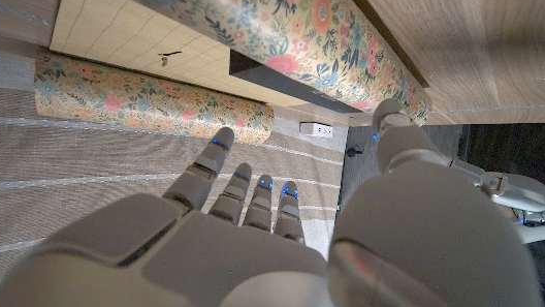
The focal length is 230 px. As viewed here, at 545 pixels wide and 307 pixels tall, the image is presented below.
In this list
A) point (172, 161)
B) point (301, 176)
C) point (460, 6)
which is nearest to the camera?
point (460, 6)

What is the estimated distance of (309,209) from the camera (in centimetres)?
103.4

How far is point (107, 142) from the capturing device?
552 millimetres

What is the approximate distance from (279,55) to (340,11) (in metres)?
0.05

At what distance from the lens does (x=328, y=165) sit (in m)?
1.12

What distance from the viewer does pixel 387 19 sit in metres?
0.21

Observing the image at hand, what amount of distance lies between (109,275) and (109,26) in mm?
319

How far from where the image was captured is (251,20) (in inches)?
4.72

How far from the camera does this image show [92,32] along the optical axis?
1.009 feet

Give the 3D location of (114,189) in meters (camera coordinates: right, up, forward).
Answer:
(-0.372, -0.081, 0.560)

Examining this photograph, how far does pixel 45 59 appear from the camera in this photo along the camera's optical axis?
1.230ft

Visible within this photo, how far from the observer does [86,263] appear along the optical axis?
5.3 cm

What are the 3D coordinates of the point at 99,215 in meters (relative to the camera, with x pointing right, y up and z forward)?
(-0.047, -0.016, 0.064)

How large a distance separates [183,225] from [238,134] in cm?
53.0

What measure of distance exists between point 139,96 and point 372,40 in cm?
40.2

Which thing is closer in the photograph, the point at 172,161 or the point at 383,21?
the point at 383,21

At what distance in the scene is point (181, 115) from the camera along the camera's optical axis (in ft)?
1.59

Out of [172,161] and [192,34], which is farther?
[172,161]

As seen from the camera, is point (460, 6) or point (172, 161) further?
point (172, 161)

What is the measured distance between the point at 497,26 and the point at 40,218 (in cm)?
76.1

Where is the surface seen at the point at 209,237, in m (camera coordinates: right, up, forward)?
(-0.019, -0.023, 0.067)

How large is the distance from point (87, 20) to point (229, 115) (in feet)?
0.96

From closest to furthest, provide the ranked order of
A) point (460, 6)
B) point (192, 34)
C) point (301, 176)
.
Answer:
1. point (460, 6)
2. point (192, 34)
3. point (301, 176)
